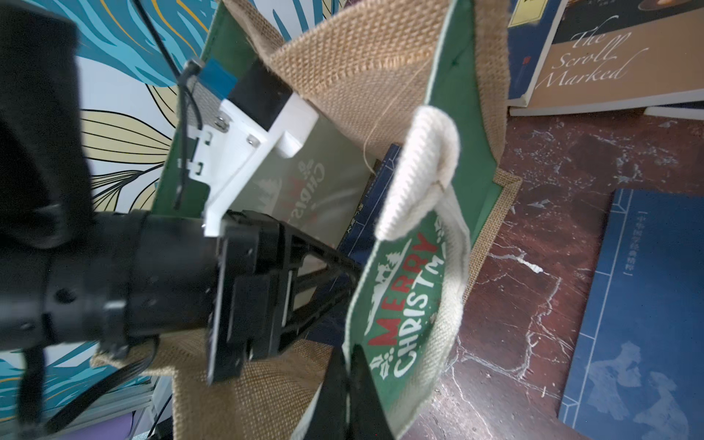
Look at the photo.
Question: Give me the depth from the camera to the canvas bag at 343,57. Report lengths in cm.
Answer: About 11.3 cm from the camera.

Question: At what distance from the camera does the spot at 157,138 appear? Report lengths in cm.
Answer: 38.5 cm, roughly.

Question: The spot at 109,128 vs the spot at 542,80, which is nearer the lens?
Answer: I'd say the spot at 542,80.

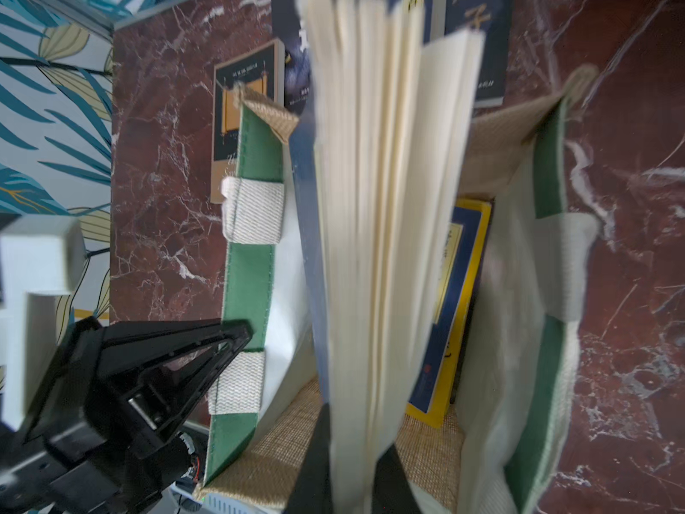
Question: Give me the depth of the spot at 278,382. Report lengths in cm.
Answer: About 21.8 cm from the camera.

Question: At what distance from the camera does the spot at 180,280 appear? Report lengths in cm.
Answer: 53.6 cm, roughly.

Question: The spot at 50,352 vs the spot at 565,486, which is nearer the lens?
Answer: I'd say the spot at 50,352.

